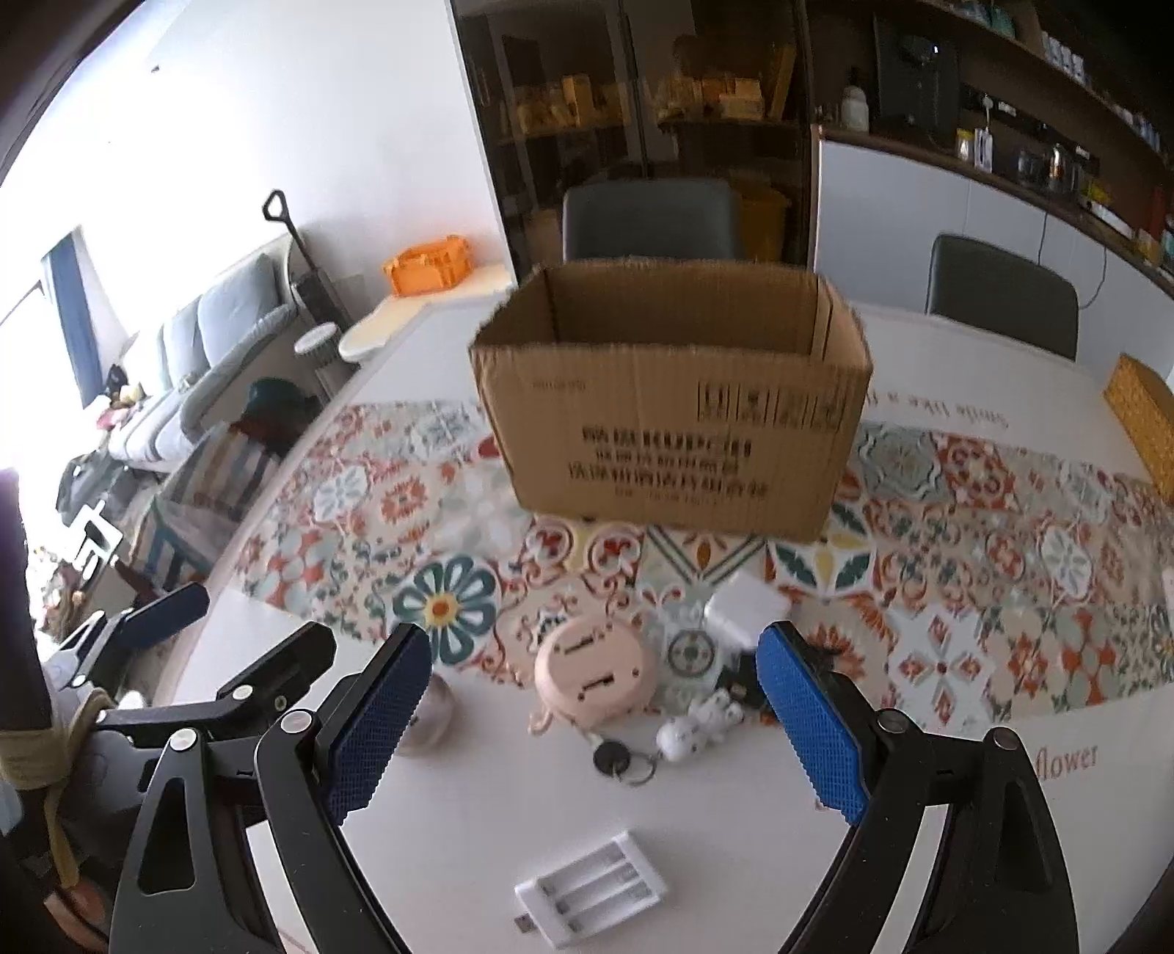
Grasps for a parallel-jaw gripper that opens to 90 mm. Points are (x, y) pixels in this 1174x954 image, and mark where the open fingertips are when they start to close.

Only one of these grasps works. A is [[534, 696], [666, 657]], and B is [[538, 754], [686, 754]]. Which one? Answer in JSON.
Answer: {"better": "A", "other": "slips"}

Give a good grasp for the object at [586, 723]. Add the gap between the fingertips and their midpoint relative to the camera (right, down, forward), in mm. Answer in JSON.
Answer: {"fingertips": [[531, 706], [666, 650]], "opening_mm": 90, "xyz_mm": [4, 106, 261]}

